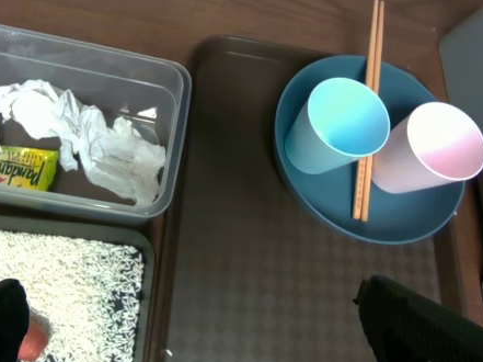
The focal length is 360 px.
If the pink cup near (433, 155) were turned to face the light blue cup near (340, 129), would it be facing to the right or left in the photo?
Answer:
left
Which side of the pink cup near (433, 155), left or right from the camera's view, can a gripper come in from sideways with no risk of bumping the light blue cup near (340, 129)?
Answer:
right
